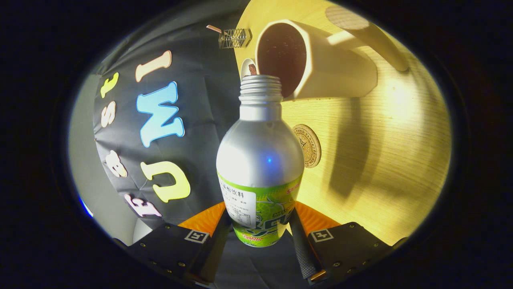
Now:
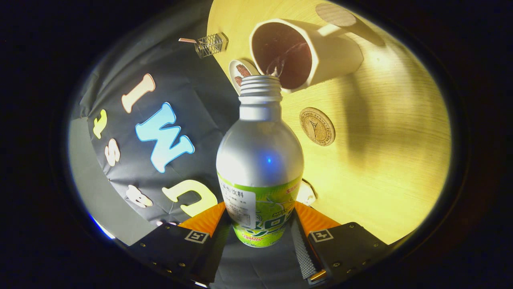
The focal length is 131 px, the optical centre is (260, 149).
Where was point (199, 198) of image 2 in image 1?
[173, 182]
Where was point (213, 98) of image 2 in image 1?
[219, 90]
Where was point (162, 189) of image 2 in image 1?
[141, 164]
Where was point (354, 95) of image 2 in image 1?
[352, 123]
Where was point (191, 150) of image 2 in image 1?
[181, 133]
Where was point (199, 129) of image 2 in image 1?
[195, 115]
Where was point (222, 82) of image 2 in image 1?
[232, 77]
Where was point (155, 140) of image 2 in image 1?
[151, 114]
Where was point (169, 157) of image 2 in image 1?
[158, 134]
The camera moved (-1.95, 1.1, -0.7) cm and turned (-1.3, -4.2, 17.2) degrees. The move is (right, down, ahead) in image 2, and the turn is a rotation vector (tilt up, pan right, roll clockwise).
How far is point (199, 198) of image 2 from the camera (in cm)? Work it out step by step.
Match in image 1: (173, 182)
Lens distortion: too large to triangulate
Estimated depth: about 66.8 cm
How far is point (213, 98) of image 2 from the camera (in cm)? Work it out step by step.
Match in image 1: (219, 90)
Lens distortion: too large to triangulate
Estimated depth: about 61.6 cm
